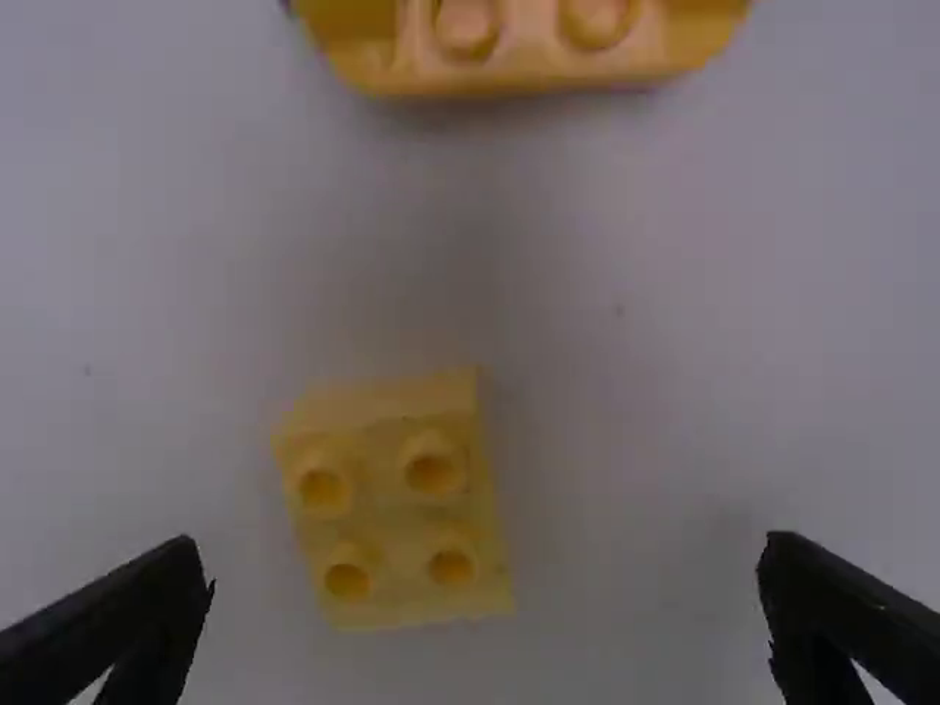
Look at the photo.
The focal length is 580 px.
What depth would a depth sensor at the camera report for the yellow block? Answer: The depth is 88 millimetres.
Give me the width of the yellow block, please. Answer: 32 millimetres, roughly.
